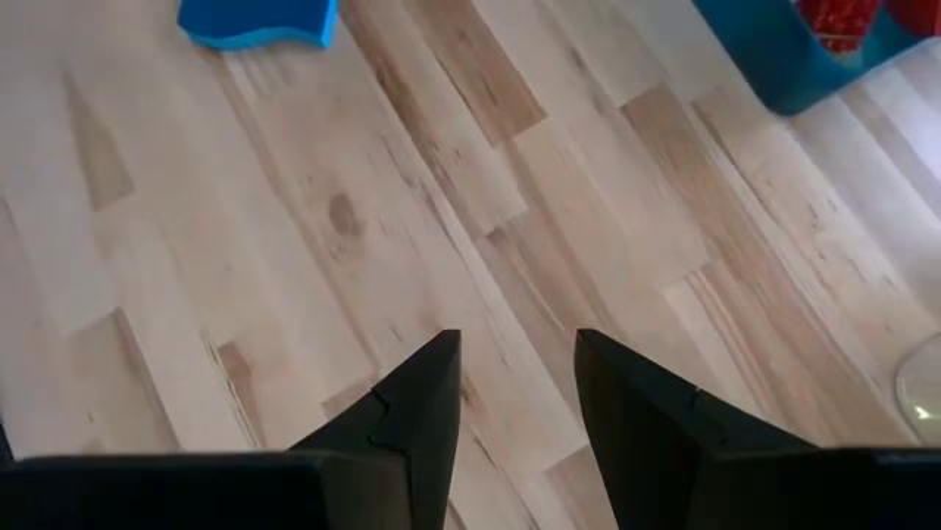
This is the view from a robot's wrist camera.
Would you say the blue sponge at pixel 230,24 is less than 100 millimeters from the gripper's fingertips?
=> No
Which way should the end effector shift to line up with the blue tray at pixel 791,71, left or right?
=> Right, no doubt.
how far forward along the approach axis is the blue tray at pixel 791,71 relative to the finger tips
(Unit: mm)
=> It's 208 millimeters.
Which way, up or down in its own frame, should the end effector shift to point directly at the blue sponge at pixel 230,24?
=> Move up.
